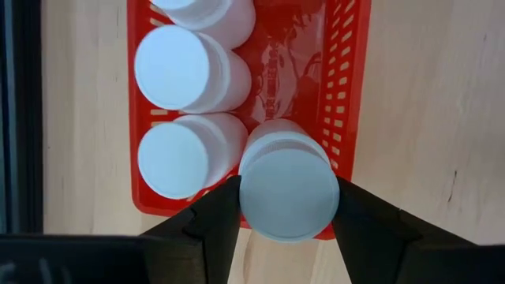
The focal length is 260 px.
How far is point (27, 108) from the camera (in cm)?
19.9
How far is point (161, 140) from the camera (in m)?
0.11
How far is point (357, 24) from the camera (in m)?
0.11
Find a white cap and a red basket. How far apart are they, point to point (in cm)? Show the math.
White cap: at (289, 192), depth ≈ 8.8 cm
Red basket: at (302, 51), depth ≈ 16.4 cm
Offset in the image plane ≈ 7.8 cm
Depth offset = 16.4 - 8.8 = 7.6 cm
Distance = √(offset in the image plane² + depth offset²) = √(7.8² + 7.6²) = 10.9 cm
